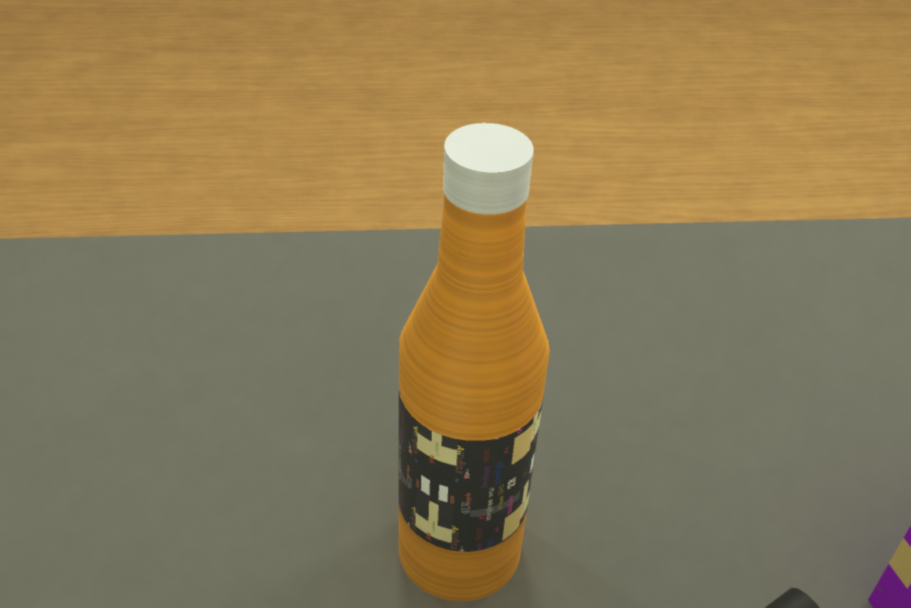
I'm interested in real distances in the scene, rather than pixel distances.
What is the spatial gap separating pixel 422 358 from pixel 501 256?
0.06 metres

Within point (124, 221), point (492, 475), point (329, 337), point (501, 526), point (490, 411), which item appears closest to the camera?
point (490, 411)

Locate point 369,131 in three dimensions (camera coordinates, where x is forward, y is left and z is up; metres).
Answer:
(1.889, 0.162, 0.325)

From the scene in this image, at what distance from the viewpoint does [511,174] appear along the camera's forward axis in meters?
0.33

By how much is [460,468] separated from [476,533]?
4.5 cm

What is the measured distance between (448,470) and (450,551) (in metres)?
0.06

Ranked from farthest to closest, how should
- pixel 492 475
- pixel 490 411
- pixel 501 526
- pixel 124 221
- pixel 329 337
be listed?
pixel 124 221 > pixel 329 337 > pixel 501 526 > pixel 492 475 > pixel 490 411

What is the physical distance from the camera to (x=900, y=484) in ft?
1.75

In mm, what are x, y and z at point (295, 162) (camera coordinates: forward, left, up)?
(1802, 287, 253)

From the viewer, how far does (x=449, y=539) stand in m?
0.44

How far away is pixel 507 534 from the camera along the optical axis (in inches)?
17.56

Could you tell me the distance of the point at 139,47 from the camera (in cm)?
209.5

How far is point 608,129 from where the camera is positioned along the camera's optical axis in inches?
75.92

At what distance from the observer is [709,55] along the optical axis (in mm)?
2169

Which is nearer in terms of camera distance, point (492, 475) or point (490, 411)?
point (490, 411)

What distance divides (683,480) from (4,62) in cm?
191.0

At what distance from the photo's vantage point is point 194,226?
1653 mm

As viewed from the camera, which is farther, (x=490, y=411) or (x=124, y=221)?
(x=124, y=221)

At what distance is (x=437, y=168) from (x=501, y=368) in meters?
1.46

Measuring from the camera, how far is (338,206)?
171.0 cm

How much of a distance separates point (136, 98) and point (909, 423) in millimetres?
1698

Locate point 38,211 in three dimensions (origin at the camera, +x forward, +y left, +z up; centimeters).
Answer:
(166.6, 69.3, 15.4)

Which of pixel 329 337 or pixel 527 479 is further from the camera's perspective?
pixel 329 337
